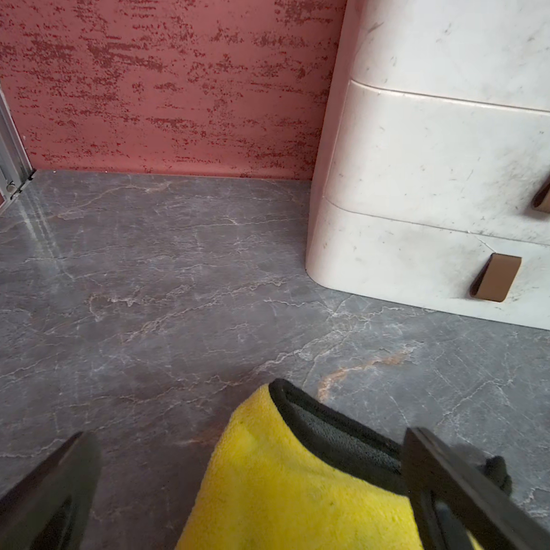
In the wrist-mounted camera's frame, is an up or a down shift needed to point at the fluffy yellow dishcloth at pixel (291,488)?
Down.
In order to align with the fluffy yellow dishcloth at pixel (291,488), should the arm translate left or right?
Right.
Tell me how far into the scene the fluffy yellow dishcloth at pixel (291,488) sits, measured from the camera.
15.3cm.
